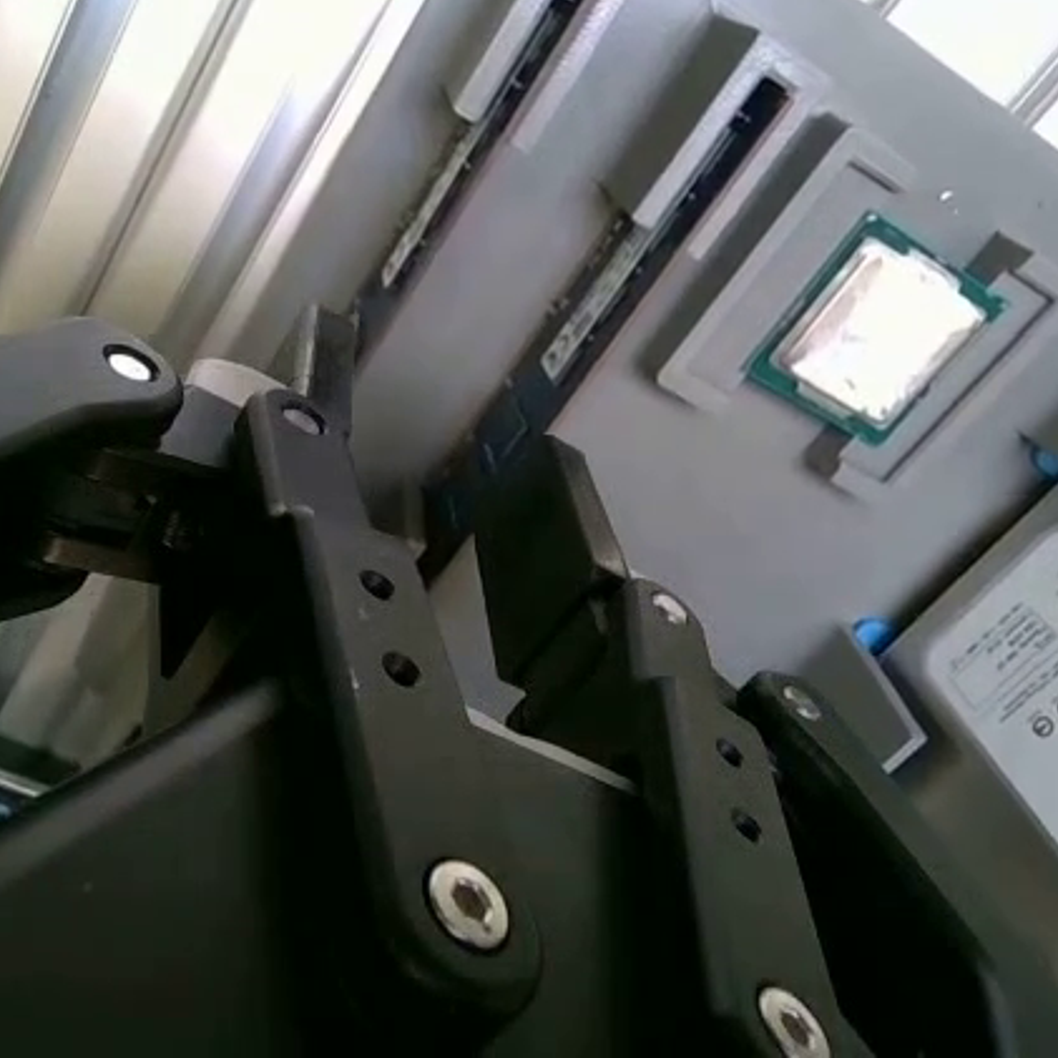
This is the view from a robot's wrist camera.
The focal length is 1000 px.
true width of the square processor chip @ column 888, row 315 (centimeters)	3.6
